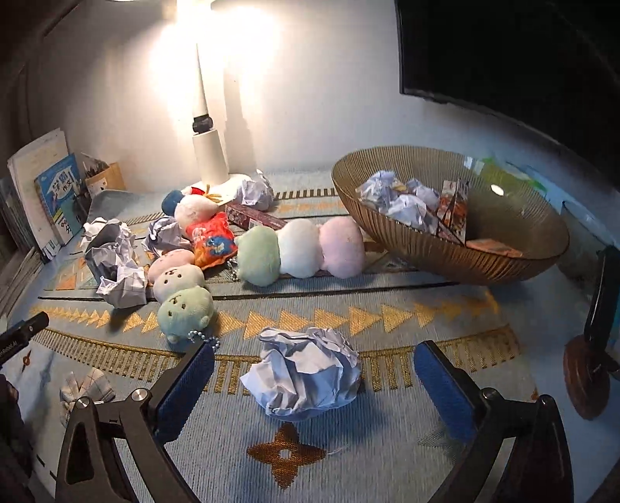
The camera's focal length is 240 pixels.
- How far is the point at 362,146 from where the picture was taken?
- 392 millimeters
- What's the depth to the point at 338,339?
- 119 millimeters
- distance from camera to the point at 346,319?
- 178 millimeters
